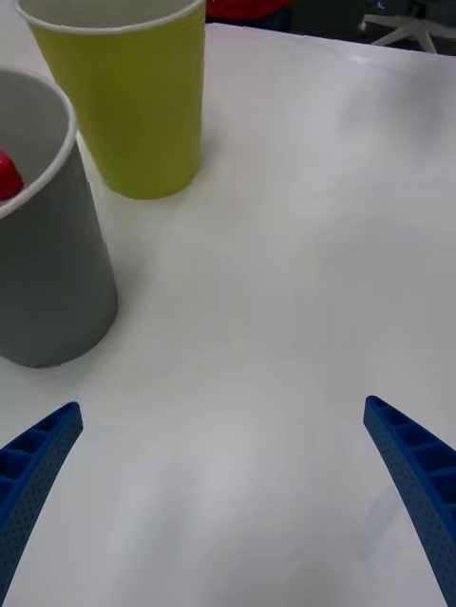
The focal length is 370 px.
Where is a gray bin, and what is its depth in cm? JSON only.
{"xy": [48, 257], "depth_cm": 27.9}
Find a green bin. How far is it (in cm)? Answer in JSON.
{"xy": [133, 105], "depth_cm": 41.5}
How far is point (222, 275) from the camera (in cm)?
45.6
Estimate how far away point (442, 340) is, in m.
0.414
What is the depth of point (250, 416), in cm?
36.9
